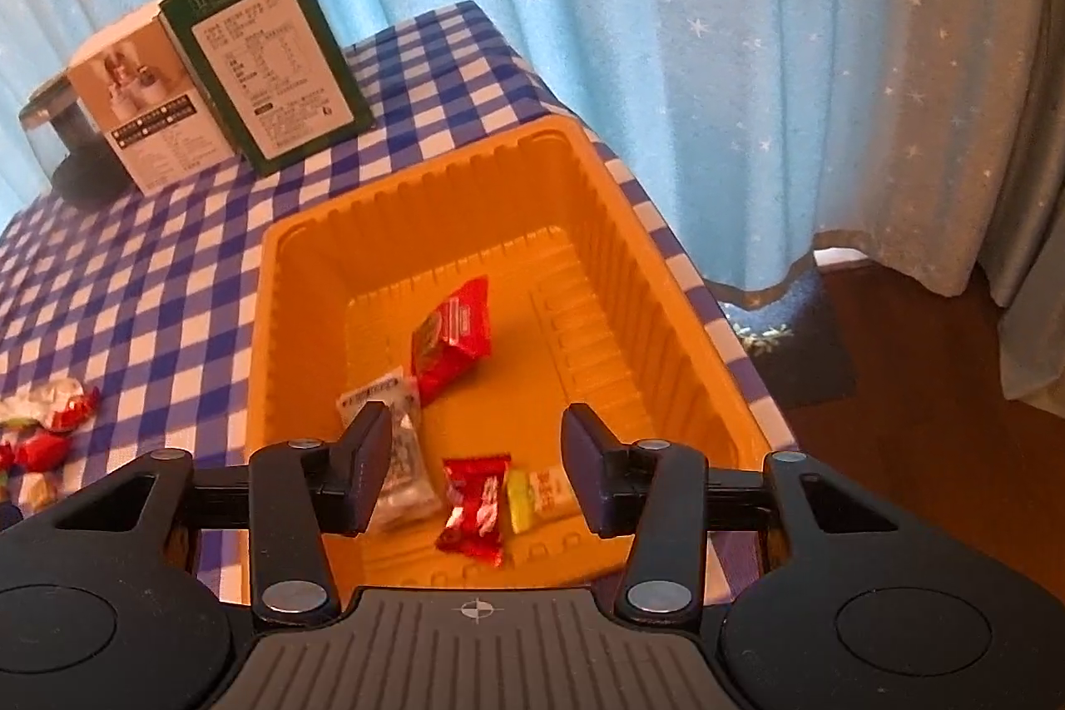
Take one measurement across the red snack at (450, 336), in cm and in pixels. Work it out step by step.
Actual size ~ 3.4 cm
Opposite edges: (431, 312), (473, 364)
Apparent size = sqrt((473 - 431)**2 + (364 - 312)**2) = 67 px
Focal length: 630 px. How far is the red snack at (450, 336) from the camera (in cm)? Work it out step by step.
Distance = focal length * actual size / apparent size = 630 * 3.4 / 67 = 32.0 cm
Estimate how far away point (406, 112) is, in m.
0.57
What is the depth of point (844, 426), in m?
0.95
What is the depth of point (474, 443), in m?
0.32
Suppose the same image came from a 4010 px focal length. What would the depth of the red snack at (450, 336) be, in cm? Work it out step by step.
Distance = focal length * actual size / apparent size = 4010 * 3.4 / 67 = 203.5 cm
